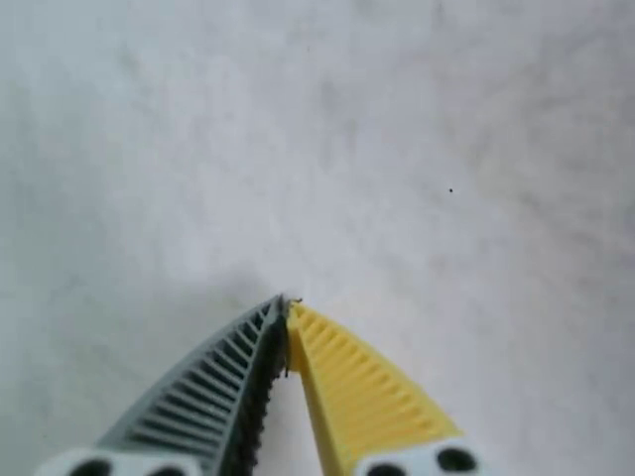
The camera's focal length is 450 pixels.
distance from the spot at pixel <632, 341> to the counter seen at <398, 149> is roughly 85mm
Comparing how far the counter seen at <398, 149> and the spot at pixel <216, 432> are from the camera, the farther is the counter seen at <398, 149>.
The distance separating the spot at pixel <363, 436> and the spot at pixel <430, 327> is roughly 55mm.
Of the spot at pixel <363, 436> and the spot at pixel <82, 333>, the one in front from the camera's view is the spot at pixel <363, 436>.
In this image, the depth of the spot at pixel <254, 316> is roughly 118mm.
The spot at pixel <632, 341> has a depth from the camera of 126mm.
